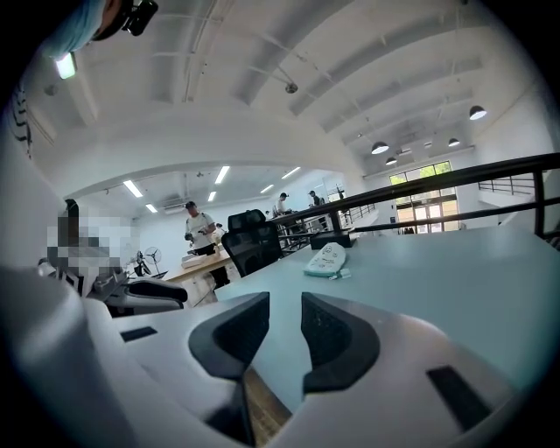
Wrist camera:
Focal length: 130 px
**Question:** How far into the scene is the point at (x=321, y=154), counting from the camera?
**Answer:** 12.1 feet

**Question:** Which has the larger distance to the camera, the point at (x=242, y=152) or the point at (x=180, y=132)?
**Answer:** The point at (x=242, y=152)

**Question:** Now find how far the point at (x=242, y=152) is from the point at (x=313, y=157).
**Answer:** 7.0 feet

